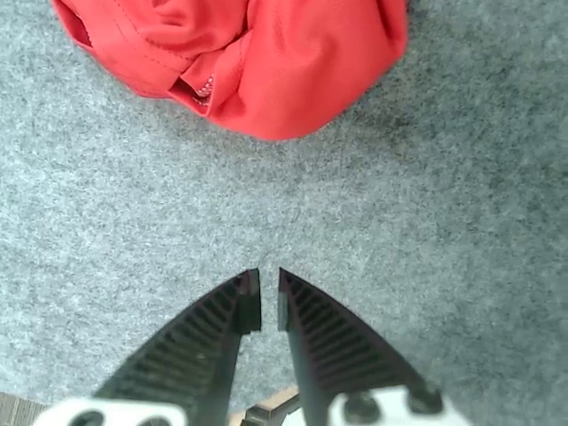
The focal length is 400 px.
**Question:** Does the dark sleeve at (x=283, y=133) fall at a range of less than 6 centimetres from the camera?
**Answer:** Not in the image.

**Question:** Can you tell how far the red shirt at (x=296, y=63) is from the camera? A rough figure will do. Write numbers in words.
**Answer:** Fifteen centimetres.

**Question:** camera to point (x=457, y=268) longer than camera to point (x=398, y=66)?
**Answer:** Yes.

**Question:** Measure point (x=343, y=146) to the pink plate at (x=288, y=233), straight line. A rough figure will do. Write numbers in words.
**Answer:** Not found.

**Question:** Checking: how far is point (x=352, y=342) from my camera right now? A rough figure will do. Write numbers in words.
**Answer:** Nine centimetres.

